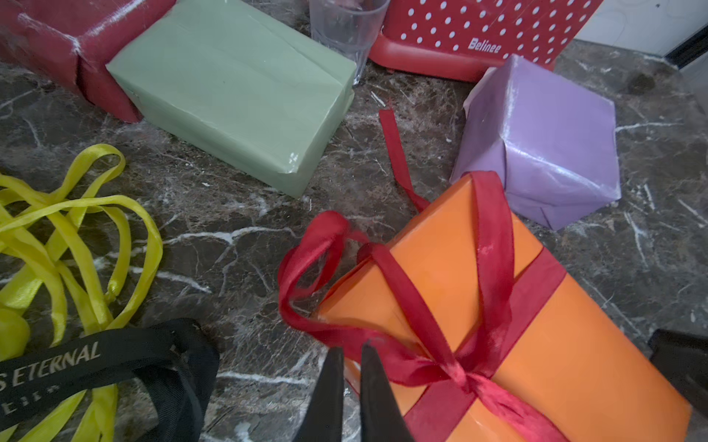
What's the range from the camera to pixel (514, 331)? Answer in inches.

Its depth is about 5.3 in.

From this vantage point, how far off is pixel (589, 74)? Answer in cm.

I'd estimate 42.7 cm.

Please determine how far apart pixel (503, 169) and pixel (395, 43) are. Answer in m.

Best guess: 0.191 m.

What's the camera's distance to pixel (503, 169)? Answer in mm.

Roughly 245 mm.

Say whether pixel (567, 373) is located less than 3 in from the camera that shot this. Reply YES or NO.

NO

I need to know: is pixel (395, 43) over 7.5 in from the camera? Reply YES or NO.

YES

